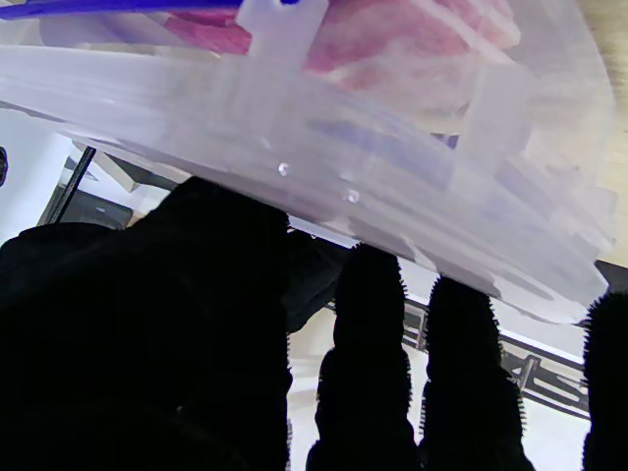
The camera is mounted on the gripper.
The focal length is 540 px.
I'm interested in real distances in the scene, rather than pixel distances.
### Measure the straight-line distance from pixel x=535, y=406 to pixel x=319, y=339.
9.4 in

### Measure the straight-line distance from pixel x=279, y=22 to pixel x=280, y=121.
0.6 in

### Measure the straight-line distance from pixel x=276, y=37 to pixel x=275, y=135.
0.6 in

